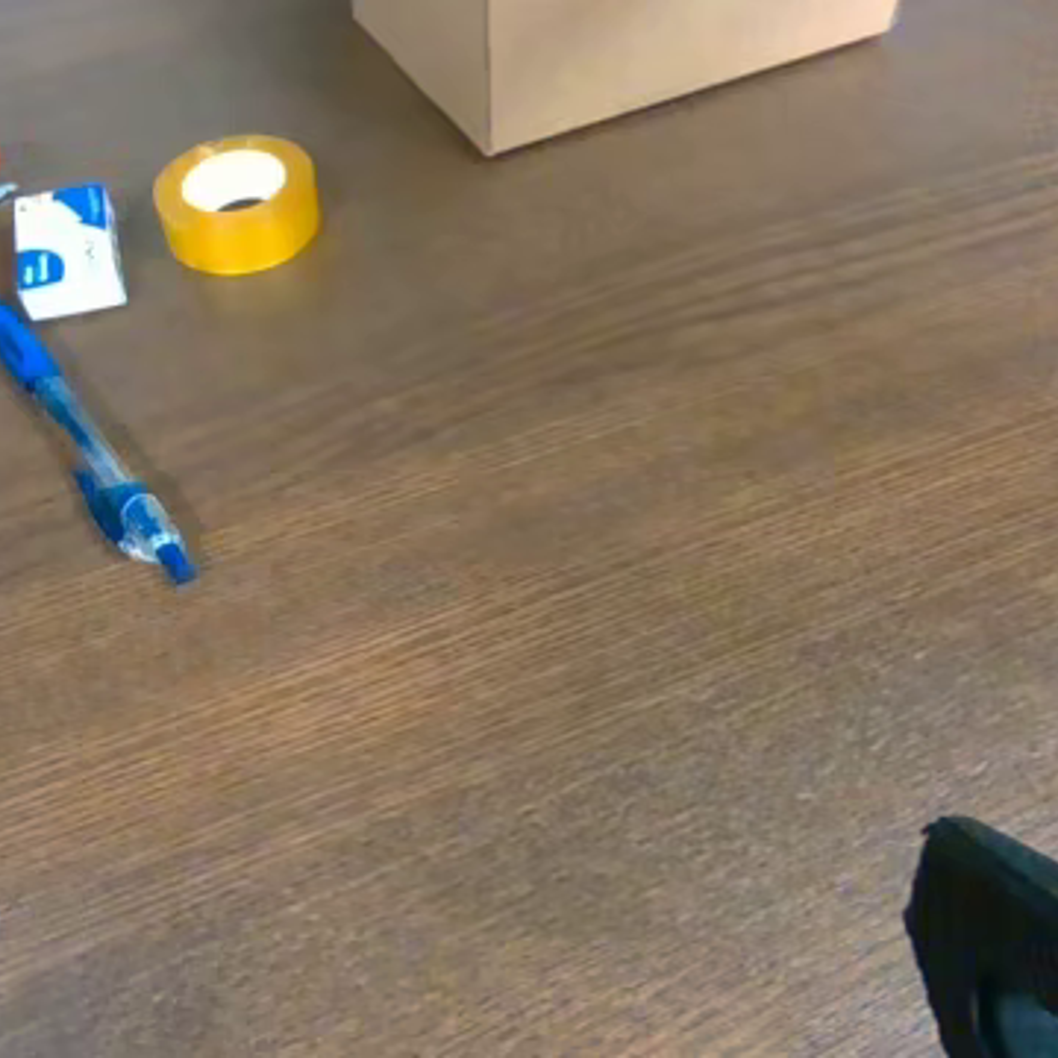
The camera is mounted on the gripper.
Q1. distance camera the pen at column 127, row 512
Answer in centimeters. Roughly is fine.
A1. roughly 25 centimetres

Q2. will need to grip the yellow tape roll at column 239, row 207, how wide is it
Answer in centimeters. Roughly is fine.
A2. roughly 5 centimetres

